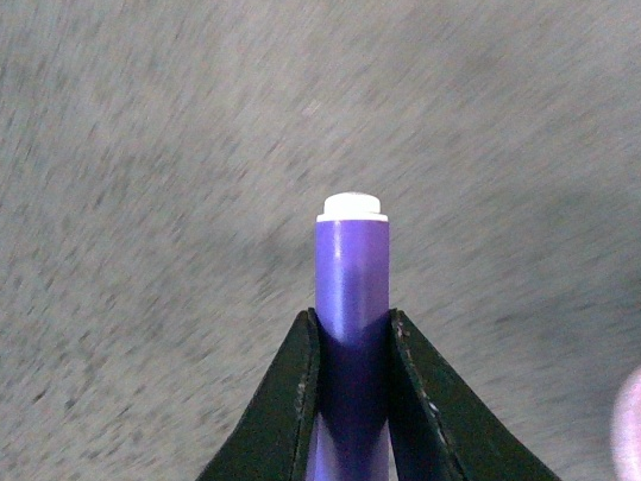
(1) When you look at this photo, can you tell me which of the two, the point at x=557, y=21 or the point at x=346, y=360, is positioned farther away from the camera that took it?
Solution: the point at x=557, y=21
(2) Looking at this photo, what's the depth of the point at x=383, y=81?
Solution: 8.9 inches
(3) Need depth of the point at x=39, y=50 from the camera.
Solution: 8.0 inches
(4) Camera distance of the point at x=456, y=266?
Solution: 7.9 inches
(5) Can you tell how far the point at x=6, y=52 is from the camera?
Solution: 7.9 inches
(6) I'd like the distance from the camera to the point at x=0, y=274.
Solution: 6.7 inches
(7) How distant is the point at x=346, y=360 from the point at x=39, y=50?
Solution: 8.0 inches
